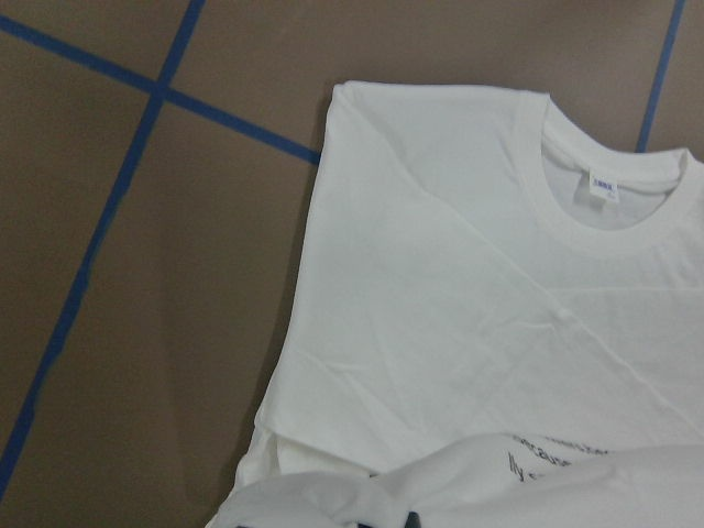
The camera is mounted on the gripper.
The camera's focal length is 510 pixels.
- the spot at 87,472 camera range: 35.1 cm
- true distance the spot at 429,75 to the spot at 564,160: 14.1 cm
- the spot at 505,119/the spot at 134,43 farther from lens: the spot at 505,119
- the spot at 43,67 z distance from camera: 35.9 cm
